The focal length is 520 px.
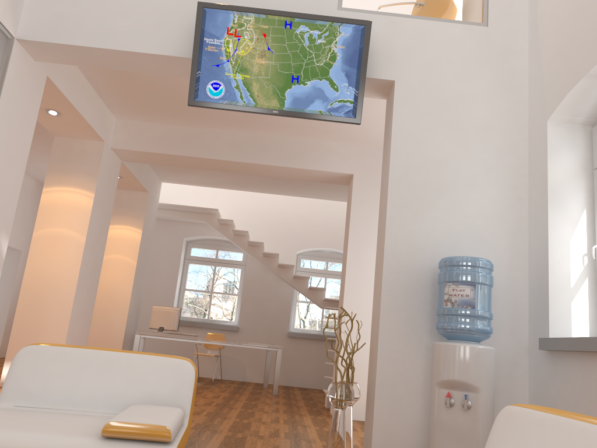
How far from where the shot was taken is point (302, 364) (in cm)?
994

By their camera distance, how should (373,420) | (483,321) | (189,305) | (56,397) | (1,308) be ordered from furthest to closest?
1. (189,305)
2. (1,308)
3. (373,420)
4. (483,321)
5. (56,397)

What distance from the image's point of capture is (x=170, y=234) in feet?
34.2

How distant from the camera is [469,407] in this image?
10.9ft

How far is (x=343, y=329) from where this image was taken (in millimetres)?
6235

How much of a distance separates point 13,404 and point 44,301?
12.7 ft

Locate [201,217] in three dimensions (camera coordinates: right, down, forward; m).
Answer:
(-1.85, -0.12, 9.84)

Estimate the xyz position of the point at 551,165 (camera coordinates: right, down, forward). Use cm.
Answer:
(188, -43, 385)

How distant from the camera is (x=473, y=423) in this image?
130 inches

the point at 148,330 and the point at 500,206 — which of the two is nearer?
the point at 500,206

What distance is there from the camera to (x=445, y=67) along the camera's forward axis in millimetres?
4338

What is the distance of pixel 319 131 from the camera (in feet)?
21.2

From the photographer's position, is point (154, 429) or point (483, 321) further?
point (483, 321)

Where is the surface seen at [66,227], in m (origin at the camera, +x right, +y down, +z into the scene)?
(-2.77, 0.05, 6.19)

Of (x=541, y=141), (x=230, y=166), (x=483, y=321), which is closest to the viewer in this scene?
(x=483, y=321)

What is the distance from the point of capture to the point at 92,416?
2.44 meters

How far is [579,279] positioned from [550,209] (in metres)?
0.53

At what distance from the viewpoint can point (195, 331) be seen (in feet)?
32.9

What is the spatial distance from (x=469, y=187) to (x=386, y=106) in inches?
41.7

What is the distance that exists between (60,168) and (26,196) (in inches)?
163

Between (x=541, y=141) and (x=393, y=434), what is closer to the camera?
(x=393, y=434)

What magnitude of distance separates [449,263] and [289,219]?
7.10 metres

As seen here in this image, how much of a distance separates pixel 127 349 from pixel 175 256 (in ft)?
7.89
